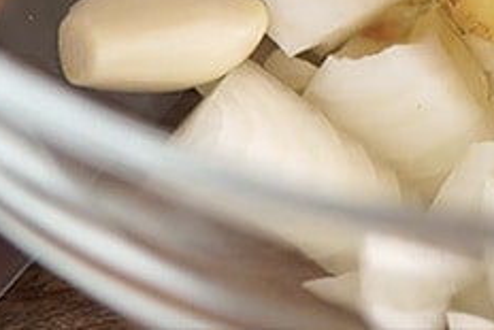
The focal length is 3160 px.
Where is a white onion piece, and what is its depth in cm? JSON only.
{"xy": [288, 158], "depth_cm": 38.8}
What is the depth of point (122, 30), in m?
0.394
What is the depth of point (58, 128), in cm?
33.2
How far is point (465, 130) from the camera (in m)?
0.402
